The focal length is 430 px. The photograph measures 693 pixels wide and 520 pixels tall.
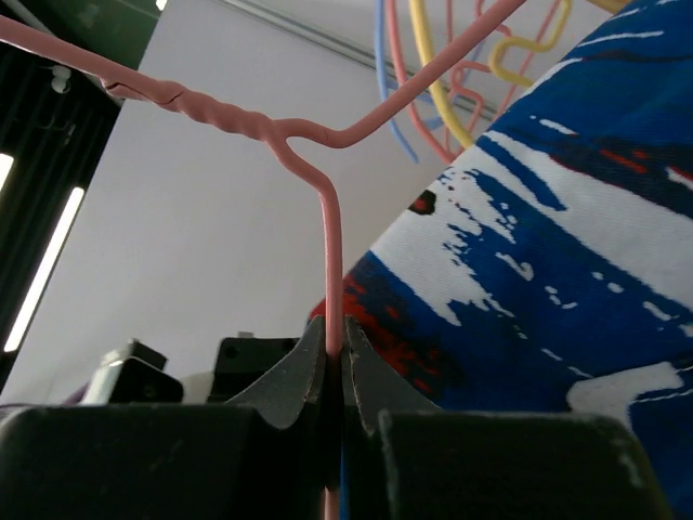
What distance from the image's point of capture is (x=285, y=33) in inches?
35.93

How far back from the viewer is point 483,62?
2.613ft

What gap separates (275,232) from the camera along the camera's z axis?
932 mm

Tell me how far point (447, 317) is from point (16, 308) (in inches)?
134.19

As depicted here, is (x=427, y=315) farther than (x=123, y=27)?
No

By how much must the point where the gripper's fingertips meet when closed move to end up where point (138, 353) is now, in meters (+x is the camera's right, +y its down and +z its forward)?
(-0.103, 0.026, 0.068)

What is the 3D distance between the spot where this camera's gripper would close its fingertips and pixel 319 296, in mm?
802

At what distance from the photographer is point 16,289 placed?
2.681 metres

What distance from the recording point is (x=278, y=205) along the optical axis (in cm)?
93.1

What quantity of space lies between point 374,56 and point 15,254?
2.665 meters

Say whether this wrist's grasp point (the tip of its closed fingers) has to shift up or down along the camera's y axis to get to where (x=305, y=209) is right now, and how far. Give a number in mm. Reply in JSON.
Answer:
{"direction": "up", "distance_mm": 139}

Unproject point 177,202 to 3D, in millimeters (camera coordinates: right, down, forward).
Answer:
(-364, -132, 908)

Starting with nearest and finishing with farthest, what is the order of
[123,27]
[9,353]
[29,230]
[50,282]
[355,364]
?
[355,364], [50,282], [123,27], [29,230], [9,353]

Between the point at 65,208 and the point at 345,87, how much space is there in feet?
8.591

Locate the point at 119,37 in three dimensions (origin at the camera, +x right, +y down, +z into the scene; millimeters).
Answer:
(-1118, -1115, 2067)

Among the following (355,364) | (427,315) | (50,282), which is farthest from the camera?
(50,282)

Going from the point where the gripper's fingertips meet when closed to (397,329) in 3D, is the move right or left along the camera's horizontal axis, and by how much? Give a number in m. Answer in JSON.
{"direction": "right", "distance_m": 0.023}

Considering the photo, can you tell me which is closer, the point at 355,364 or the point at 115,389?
the point at 355,364

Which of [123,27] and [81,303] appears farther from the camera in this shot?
[123,27]

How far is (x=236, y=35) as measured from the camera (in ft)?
2.962

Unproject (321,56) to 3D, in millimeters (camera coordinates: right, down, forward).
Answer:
(-55, -452, 923)

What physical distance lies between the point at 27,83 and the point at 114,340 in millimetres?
1911

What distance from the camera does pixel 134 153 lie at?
89.5cm

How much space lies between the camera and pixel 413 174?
0.960 metres

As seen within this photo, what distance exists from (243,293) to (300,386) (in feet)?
2.863

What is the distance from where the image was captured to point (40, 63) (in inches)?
81.47

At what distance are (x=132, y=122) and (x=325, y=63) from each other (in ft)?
1.417
